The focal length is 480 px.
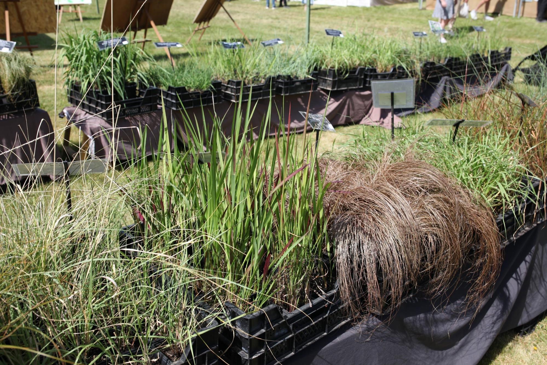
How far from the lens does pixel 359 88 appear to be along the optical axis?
17.2ft

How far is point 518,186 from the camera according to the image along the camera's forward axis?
229 cm

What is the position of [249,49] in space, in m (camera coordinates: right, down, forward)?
(-0.23, -1.30, 4.70)

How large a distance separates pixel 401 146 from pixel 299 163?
0.95 meters

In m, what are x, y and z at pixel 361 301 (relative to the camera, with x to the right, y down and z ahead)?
(0.33, 0.44, 1.77)

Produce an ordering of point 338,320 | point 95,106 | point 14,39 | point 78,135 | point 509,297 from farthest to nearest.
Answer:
point 14,39, point 78,135, point 95,106, point 509,297, point 338,320

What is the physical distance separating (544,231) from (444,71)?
3.49 metres

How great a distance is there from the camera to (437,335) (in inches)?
78.4

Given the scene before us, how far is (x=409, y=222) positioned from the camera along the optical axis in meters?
1.76

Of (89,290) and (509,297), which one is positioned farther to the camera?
(509,297)

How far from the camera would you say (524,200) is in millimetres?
2287

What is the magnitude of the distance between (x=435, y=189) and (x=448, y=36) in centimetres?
565

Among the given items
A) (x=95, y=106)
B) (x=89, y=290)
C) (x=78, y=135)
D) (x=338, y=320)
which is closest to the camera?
(x=89, y=290)

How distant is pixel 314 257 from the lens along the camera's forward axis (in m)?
1.75

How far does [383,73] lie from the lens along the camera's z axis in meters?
4.98

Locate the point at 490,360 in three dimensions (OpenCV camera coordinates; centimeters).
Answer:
(108, 89, 238)

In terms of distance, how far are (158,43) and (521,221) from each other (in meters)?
3.18

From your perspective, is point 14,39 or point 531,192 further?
point 14,39

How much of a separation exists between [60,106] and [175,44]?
197 centimetres

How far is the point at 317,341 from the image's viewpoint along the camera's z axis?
1.64 meters

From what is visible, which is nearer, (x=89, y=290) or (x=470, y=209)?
(x=89, y=290)

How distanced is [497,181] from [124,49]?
2.85 m

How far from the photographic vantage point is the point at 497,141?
2477 millimetres
